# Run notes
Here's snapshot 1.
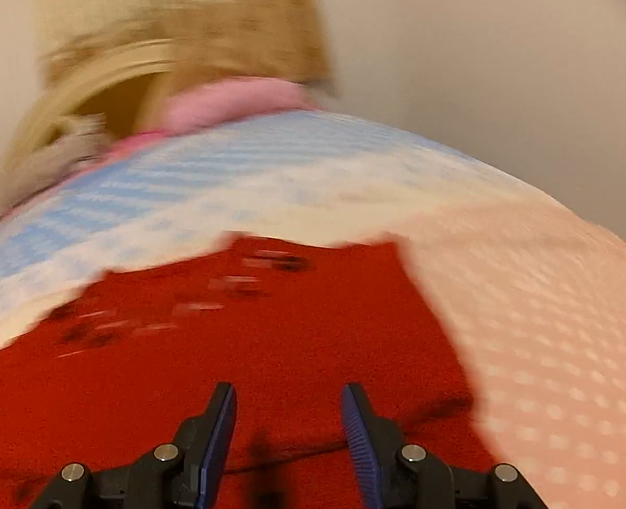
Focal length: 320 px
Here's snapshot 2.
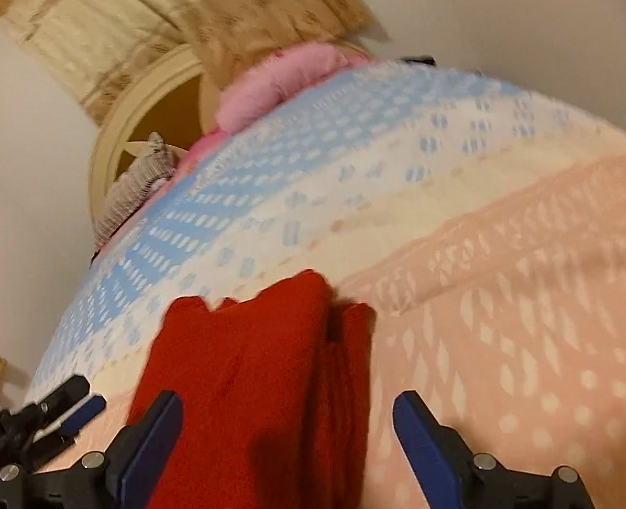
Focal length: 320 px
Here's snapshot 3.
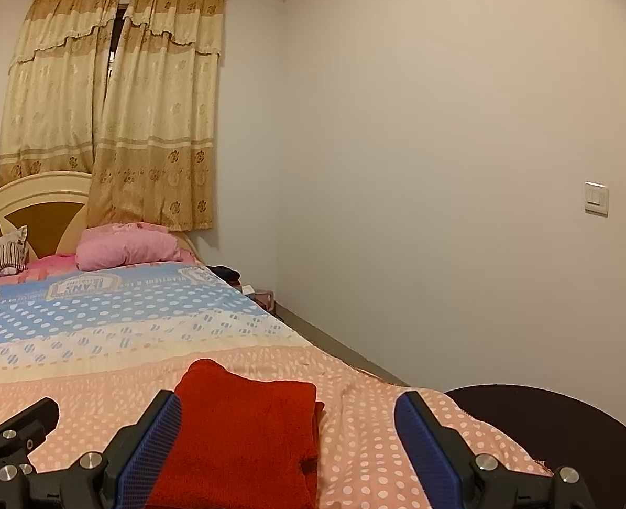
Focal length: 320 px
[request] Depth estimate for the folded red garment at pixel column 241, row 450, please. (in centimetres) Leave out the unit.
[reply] 30
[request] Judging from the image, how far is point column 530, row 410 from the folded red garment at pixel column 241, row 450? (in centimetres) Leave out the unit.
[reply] 54
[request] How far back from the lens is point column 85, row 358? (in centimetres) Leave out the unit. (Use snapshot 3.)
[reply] 54
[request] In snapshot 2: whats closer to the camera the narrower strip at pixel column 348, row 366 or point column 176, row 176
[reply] narrower strip at pixel column 348, row 366
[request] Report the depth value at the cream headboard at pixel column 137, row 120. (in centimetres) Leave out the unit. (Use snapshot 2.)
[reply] 143
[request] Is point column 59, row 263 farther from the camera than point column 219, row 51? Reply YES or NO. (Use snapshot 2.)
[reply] YES
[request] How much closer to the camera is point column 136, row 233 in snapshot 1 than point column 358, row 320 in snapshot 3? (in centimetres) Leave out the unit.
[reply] 136
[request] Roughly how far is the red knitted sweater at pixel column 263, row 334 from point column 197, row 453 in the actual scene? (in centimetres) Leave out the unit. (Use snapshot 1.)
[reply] 14
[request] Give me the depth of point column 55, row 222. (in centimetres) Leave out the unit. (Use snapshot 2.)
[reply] 167
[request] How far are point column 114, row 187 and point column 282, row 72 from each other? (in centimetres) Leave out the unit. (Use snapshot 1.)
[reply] 119
